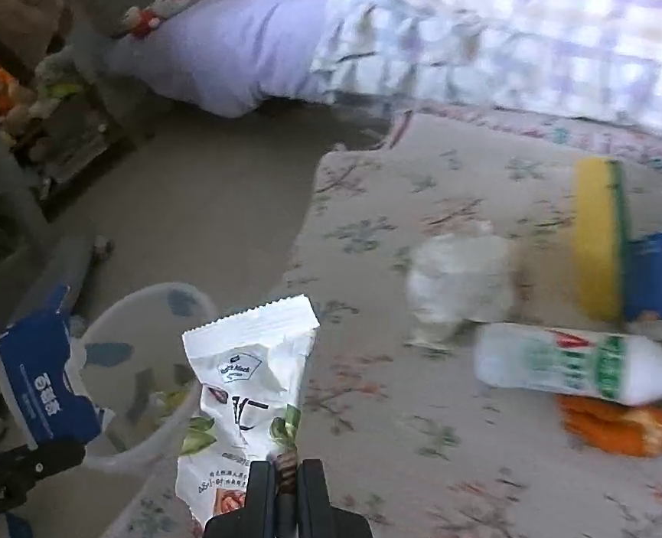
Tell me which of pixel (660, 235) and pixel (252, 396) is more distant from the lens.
Pixel (660, 235).

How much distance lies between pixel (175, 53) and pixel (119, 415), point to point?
1039 millimeters.

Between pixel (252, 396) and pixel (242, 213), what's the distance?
948 millimeters.

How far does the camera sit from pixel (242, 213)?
1056 millimeters.

